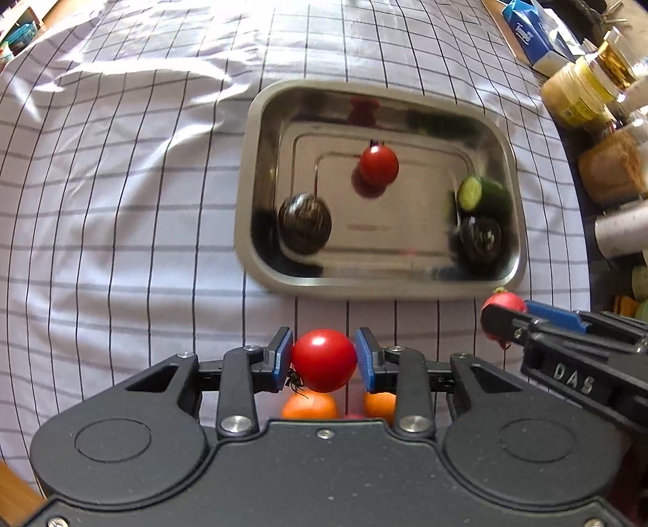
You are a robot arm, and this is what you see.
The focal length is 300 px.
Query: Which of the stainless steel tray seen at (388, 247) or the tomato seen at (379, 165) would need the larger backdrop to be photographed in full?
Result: The stainless steel tray
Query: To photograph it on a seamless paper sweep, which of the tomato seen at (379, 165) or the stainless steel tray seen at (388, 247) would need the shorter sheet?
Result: The tomato
